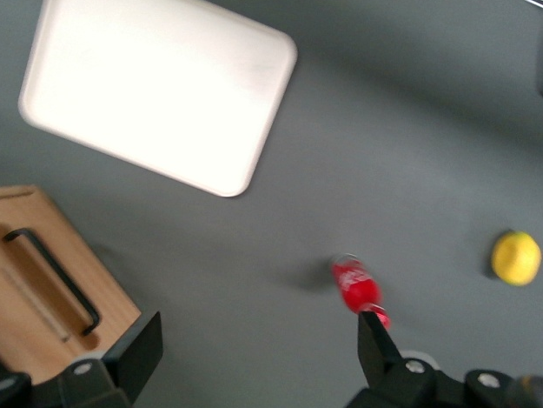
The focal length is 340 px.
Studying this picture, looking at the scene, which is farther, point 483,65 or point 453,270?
point 453,270

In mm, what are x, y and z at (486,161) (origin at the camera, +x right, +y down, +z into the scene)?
(356, -70, 542)

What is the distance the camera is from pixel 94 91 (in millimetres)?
537

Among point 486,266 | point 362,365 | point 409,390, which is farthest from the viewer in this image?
point 486,266

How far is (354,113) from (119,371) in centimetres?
50.6

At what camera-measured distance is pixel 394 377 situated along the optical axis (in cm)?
9.1

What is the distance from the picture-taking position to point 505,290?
1.886 feet

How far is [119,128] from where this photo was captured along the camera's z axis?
1.787ft

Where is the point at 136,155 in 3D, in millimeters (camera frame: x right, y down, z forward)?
(-221, -80, 551)

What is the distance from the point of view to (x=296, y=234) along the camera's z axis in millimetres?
567

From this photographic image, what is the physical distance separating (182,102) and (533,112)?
0.566 m

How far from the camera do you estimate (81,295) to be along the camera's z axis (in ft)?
1.486

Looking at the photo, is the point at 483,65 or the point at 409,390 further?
the point at 483,65

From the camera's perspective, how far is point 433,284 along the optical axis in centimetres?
57.5

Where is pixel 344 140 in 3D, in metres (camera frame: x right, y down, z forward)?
(0.119, -0.103, 0.542)

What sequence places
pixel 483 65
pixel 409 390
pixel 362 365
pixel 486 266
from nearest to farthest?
pixel 409 390
pixel 362 365
pixel 483 65
pixel 486 266

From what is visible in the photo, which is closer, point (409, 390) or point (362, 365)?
point (409, 390)

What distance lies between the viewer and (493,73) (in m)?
0.522

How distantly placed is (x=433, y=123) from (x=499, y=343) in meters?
0.410

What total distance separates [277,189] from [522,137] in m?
0.410

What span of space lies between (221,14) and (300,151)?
0.245 metres

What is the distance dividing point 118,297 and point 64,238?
12.8 centimetres

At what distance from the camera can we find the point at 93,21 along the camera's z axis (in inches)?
20.55
